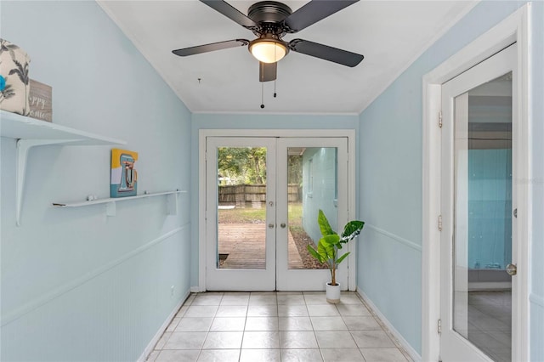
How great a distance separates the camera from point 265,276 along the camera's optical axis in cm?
418

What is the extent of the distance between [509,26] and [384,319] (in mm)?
2668

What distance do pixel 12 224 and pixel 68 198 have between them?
36cm

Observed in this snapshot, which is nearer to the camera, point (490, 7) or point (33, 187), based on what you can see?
point (33, 187)

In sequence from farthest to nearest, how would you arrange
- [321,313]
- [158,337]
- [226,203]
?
[226,203]
[321,313]
[158,337]

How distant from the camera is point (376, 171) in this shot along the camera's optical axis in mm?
3562

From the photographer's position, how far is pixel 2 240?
45.1 inches

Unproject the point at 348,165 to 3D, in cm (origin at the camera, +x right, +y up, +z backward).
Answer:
(99, 20, -421)

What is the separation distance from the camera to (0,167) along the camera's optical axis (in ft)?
3.72

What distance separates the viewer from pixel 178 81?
3064 millimetres

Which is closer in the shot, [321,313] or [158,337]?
[158,337]

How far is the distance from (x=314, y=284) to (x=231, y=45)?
322cm

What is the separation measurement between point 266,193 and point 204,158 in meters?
0.91

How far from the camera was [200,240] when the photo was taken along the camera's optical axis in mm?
4176

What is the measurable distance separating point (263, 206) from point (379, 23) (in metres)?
2.67

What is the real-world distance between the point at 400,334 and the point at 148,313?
2.12 meters

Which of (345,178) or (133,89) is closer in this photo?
(133,89)

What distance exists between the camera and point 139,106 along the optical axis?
2398 mm

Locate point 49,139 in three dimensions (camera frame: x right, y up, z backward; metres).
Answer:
(-0.85, 0.16, -1.24)

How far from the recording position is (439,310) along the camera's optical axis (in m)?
2.26

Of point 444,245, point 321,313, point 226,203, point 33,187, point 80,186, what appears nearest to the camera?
point 33,187

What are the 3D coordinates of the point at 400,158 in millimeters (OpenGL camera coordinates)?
(1124, 197, -2838)

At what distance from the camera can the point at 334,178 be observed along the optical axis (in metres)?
4.22
